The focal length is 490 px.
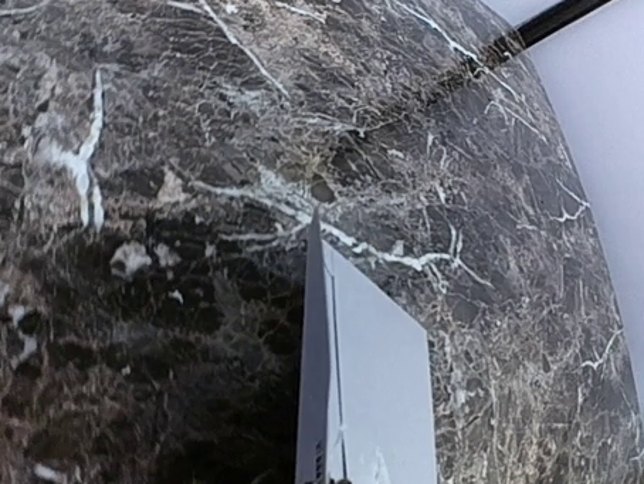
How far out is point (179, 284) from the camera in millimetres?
180

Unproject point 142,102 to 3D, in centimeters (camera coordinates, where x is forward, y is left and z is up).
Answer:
(19.5, 7.7, 6.0)

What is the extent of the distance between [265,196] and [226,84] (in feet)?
0.20

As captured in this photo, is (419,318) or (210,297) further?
(419,318)

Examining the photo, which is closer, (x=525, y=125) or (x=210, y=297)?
(x=210, y=297)

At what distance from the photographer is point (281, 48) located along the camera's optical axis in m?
0.27

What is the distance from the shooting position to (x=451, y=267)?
30.8cm

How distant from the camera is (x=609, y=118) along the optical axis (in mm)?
641

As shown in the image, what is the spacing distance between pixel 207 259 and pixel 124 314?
44 mm

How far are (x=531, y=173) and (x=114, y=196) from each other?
42.1 cm

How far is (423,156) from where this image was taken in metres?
0.33

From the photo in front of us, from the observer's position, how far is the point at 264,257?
21.2cm

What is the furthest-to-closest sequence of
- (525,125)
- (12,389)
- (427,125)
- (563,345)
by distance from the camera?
(525,125) > (563,345) > (427,125) > (12,389)

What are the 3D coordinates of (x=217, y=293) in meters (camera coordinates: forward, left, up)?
(0.191, 0.042, -0.020)

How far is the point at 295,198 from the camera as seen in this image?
0.774 feet

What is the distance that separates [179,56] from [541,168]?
41.9 cm

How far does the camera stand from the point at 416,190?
309 mm

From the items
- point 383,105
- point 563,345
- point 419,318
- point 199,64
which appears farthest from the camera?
point 563,345

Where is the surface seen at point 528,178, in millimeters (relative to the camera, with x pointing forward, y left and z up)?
(462, -209, 65)

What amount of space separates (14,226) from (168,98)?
0.301 feet

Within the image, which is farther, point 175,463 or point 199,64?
point 199,64

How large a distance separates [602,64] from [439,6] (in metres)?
0.36

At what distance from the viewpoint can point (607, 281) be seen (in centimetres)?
55.5
